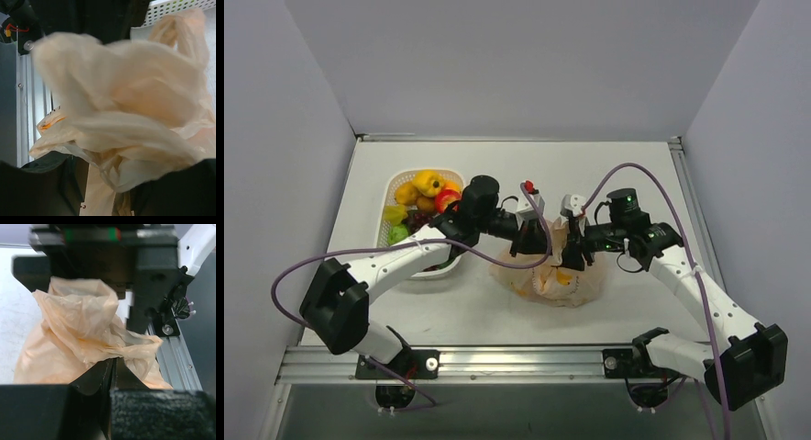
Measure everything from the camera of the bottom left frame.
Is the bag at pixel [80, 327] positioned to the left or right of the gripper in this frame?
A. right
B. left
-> B.
